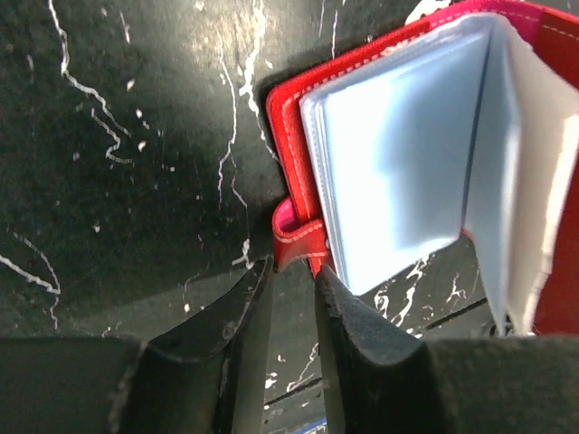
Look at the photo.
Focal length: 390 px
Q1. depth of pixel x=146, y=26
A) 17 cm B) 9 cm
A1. B

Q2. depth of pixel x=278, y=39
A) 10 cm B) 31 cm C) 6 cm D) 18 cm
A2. A

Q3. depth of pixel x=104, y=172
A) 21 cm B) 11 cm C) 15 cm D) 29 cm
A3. B

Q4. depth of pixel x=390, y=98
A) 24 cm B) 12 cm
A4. B

